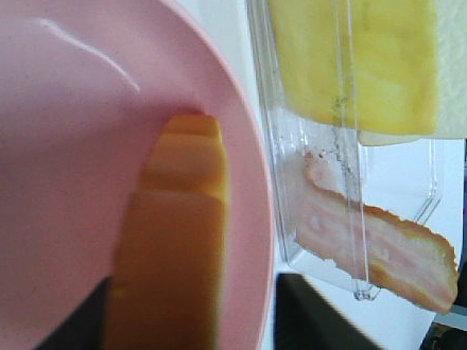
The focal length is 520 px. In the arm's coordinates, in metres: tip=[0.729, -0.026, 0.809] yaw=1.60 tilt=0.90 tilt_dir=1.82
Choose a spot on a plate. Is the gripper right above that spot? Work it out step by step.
Plate: pixel (28, 69)
Spot straight below the gripper: (19, 245)
Gap right in the picture ≈ 0.005 m
Gap up in the picture ≈ 0.054 m
Picture right, in the arm's axes = (cos(yaw), sin(yaw)) = (cos(1.60), sin(1.60)) = (-0.029, 1.000)
Picture up, in the arm's axes = (-sin(yaw), cos(yaw)) = (-1.000, -0.029)
Move = gap right * picture right + gap up * picture up = 0.005 * (-0.029, 1.000) + 0.054 * (-1.000, -0.029) = (-0.054, 0.003) m
New position = tip + move = (0.729, -0.026) + (-0.054, 0.003) = (0.675, -0.023) m
Distance to move = sqrt((-0.054)^2 + 0.003^2) = 0.054 m
Lined up (within 0.02 m)? 0.054 >= 0.02, so no
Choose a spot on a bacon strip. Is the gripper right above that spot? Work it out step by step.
Bacon strip: pixel (412, 263)
Spot straight below the gripper: (19, 245)
Gap right in the picture ≈ 0.154 m
Gap up in the picture ≈ -0.031 m
Picture right, in the arm's axes = (cos(yaw), sin(yaw)) = (cos(1.60), sin(1.60)) = (-0.029, 1.000)
Picture up, in the arm's axes = (-sin(yaw), cos(yaw)) = (-1.000, -0.029)
Move = gap right * picture right + gap up * picture up = 0.154 * (-0.029, 1.000) + (-0.031) * (-1.000, -0.029) = (0.027, 0.155) m
New position = tip + move = (0.729, -0.026) + (0.027, 0.155) = (0.756, 0.129) m
Distance to move = sqrt(0.027^2 + 0.155^2) = 0.157 m
Lined up (within 0.02 m)? 0.157 >= 0.02, so no
